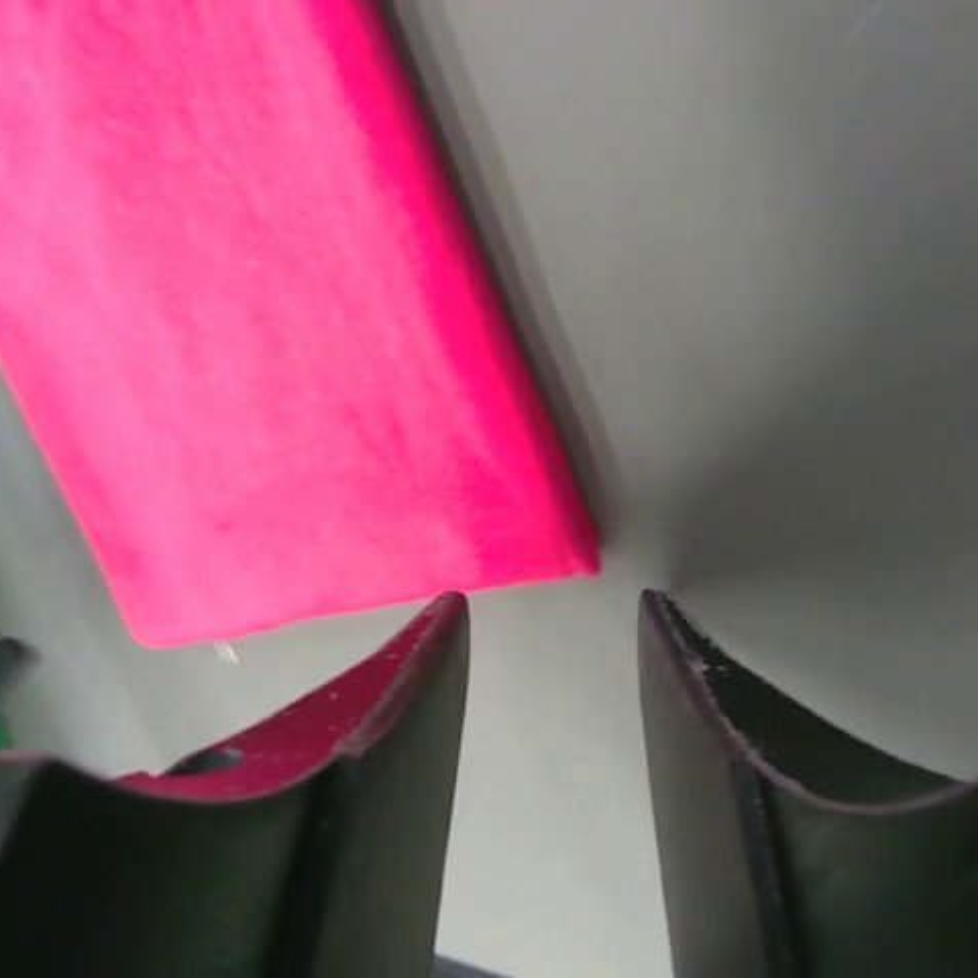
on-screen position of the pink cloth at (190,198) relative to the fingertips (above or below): Above.
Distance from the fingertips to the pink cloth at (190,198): 13.3 cm.
